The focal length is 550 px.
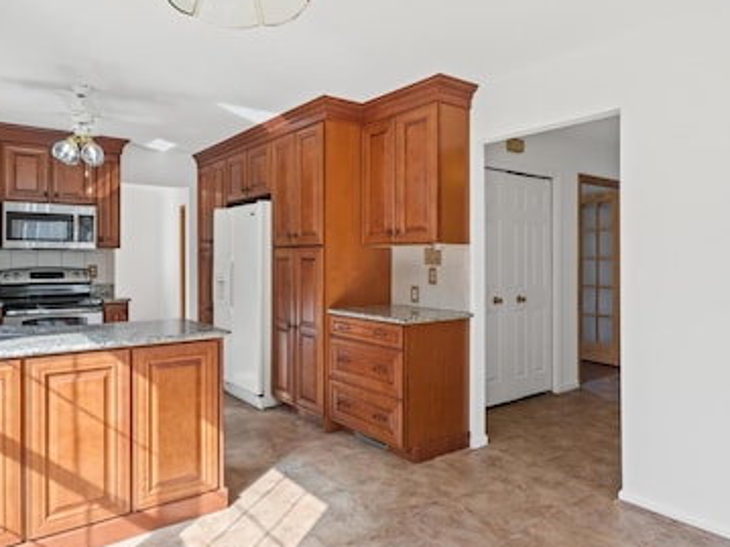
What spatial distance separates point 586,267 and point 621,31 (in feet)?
13.8

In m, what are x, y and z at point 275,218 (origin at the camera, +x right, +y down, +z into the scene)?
(-0.74, -0.45, 4.39)

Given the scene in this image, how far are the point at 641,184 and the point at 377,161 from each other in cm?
178

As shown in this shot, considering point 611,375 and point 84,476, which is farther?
point 611,375

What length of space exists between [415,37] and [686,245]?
1.67 metres

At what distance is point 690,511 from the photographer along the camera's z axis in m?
2.71

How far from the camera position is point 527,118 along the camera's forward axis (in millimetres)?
3347

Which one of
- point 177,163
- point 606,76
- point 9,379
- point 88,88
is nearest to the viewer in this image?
point 9,379

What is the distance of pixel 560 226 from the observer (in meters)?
5.14

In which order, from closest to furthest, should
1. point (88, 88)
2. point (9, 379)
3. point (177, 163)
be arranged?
point (9, 379) → point (88, 88) → point (177, 163)

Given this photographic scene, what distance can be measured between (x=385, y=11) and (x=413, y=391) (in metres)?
2.14

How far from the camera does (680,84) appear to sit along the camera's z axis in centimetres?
269

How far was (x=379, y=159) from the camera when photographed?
3.99 m

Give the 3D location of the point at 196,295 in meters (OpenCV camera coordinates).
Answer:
(-1.84, 0.24, 5.81)

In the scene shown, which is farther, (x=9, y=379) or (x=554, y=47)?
(x=554, y=47)

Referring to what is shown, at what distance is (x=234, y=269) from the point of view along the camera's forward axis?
471 centimetres

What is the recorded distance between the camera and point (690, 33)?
2.65 meters

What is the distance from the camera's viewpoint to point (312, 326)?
4076 millimetres

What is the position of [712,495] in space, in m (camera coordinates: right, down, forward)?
(1.58, 1.01, 2.63)

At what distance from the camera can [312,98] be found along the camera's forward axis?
3.88 m

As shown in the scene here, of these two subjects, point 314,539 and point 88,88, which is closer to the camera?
point 314,539

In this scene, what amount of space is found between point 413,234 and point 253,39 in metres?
1.57

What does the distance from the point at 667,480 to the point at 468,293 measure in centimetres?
151
